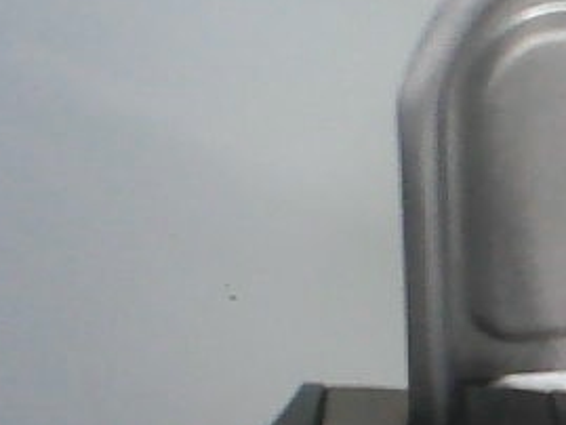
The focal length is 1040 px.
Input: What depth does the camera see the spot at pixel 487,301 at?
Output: Approximately 122 mm.
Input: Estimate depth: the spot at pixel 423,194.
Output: Approximately 115 mm.
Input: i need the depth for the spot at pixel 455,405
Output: Approximately 113 mm.
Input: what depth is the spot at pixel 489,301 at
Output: Approximately 122 mm.
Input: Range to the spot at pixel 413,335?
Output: Approximately 118 mm.
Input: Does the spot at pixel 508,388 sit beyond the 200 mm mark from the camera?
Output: No.
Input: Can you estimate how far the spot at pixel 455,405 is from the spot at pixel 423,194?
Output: Approximately 24 mm.
